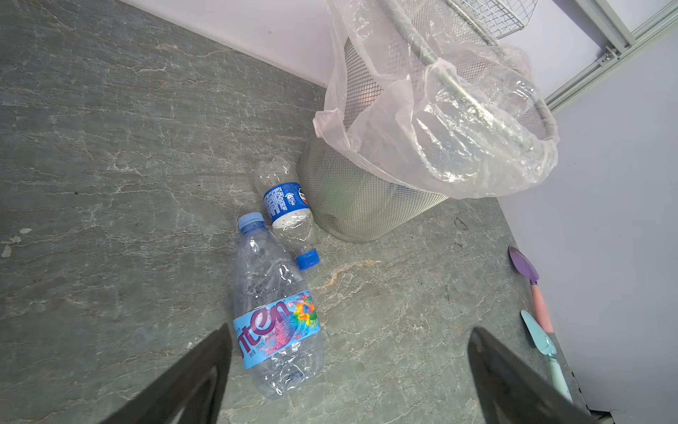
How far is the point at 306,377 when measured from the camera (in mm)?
246

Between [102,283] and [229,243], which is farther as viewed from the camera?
[229,243]

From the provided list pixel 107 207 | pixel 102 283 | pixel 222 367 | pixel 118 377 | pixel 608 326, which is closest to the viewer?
pixel 222 367

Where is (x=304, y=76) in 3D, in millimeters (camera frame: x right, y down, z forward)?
(-92, -293, 567)

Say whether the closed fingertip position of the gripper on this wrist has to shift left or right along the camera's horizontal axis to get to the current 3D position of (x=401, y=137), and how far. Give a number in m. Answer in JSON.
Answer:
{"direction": "right", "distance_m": 0.046}

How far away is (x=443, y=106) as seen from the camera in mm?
172

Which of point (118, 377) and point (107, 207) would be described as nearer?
point (118, 377)

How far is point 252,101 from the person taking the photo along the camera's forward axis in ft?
1.494

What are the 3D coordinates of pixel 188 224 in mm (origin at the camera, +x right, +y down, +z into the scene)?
(-201, 19, 309)

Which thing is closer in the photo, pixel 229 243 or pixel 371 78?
pixel 371 78

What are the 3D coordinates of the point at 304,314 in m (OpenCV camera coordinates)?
(-0.045, 0.117, 0.282)

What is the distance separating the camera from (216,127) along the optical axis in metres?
0.392

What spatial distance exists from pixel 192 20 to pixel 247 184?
1.199 ft

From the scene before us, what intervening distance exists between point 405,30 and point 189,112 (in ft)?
1.172

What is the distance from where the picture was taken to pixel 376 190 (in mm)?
295

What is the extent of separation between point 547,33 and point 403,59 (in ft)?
2.142

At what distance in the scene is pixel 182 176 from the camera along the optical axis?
13.05 inches

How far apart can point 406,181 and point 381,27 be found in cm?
11.9

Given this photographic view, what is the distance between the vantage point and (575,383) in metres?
0.547

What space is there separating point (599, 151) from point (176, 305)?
37.59 inches

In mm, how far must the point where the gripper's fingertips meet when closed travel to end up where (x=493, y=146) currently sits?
174

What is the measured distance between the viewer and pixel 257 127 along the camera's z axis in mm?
433

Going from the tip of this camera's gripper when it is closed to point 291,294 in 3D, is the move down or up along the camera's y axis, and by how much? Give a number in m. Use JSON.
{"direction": "down", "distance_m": 0.046}

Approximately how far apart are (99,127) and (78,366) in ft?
0.862

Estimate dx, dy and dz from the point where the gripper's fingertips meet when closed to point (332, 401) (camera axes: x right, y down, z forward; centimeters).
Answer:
(-1.3, 17.4, 20.1)

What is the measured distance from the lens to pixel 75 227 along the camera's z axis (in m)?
0.255

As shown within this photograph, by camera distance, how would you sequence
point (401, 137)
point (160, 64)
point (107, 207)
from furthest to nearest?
point (160, 64), point (107, 207), point (401, 137)
